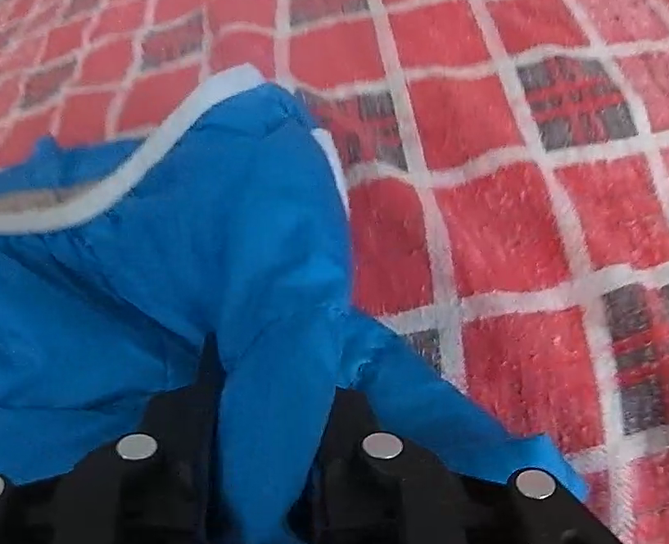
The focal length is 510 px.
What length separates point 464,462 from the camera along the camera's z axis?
102 millimetres

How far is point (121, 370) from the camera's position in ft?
0.486

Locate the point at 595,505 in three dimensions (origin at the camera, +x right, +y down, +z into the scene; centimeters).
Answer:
(7.4, 6.5, 11.5)

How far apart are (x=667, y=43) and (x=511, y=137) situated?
0.100 metres

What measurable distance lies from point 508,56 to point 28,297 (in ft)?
0.683

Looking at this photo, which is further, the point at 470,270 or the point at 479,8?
the point at 479,8

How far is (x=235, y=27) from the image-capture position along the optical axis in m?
0.232

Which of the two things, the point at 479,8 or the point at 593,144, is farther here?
the point at 479,8

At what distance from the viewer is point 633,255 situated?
14.1 cm

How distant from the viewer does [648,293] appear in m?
0.135

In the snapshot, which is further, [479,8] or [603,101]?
[479,8]

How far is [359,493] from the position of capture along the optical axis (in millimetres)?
77

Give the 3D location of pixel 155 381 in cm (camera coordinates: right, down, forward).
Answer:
(-5.4, 3.5, 14.7)

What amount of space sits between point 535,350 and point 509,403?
0.056ft

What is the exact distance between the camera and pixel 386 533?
2.81 inches

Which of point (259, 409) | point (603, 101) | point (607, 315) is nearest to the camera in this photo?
point (259, 409)

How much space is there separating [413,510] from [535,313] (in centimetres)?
9.1

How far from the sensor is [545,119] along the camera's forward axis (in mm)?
168

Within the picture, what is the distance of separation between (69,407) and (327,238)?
0.357 feet

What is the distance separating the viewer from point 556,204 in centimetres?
15.4

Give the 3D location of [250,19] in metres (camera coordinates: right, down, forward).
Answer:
(-0.040, -0.129, 0.233)

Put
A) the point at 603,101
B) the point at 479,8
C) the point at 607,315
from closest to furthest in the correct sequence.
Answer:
the point at 607,315 → the point at 603,101 → the point at 479,8
